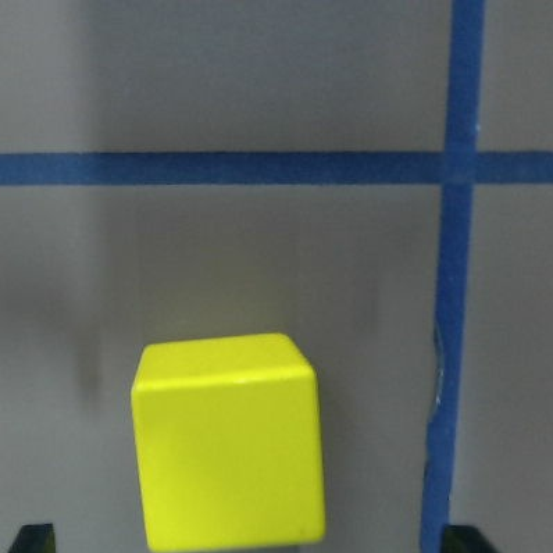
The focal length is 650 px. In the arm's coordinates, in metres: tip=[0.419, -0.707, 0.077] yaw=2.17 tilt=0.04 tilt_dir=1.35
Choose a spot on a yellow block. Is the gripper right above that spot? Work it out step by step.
Yellow block: at (225, 409)
Where the gripper would land: (231, 459)
Gap right in the picture: about -0.001 m
Gap up in the picture: about 0.016 m
Picture right, in the arm's axes = (cos(yaw), sin(yaw)) = (cos(2.17), sin(2.17)) = (-0.564, 0.826)
Picture up, in the arm's axes = (-sin(yaw), cos(yaw)) = (-0.826, -0.564)
Move = gap right * picture right + gap up * picture up = -0.001 * (-0.564, 0.826) + 0.016 * (-0.826, -0.564) = (-0.013, -0.010) m
Goal = tip + move = (0.419, -0.707) + (-0.013, -0.010) = (0.406, -0.717) m
Length of the move = sqrt((-0.013)^2 + (-0.010)^2) = 0.016 m
Lined up (within 0.02 m)? 0.016 < 0.02, so yes
